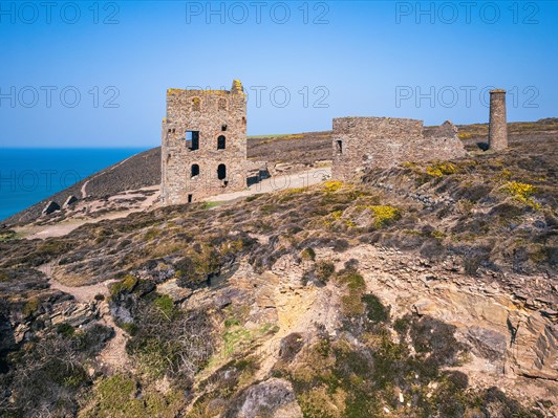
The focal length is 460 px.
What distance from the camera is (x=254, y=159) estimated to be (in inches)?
2485

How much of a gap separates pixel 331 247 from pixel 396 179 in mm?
6882

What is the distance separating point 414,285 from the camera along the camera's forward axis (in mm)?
14406

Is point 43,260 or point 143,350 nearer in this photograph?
point 143,350

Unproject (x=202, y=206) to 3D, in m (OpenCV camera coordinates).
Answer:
(-5.50, -0.15, 33.25)

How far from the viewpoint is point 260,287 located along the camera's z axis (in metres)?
17.8

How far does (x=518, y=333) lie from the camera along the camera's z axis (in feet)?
38.2

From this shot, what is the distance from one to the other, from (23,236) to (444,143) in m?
31.6

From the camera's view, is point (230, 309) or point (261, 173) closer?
point (230, 309)

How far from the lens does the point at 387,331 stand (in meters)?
14.0

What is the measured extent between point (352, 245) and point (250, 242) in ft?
17.1

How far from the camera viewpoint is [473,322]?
1266cm

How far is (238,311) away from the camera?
17474 mm

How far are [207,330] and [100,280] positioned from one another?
5571 millimetres

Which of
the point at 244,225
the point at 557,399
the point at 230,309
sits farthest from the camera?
the point at 244,225

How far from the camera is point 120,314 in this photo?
17.4 meters

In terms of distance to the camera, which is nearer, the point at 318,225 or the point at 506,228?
the point at 506,228

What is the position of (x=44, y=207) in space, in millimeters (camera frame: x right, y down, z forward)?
(-30970, -143, 61095)

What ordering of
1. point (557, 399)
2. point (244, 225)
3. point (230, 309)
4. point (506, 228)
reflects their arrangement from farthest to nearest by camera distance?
point (244, 225), point (230, 309), point (506, 228), point (557, 399)

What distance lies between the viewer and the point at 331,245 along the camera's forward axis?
17275 mm

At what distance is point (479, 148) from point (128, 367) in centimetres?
3591

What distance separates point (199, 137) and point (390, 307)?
2544 centimetres

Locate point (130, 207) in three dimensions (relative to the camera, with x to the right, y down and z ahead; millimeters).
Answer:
(-14394, -105, 44684)
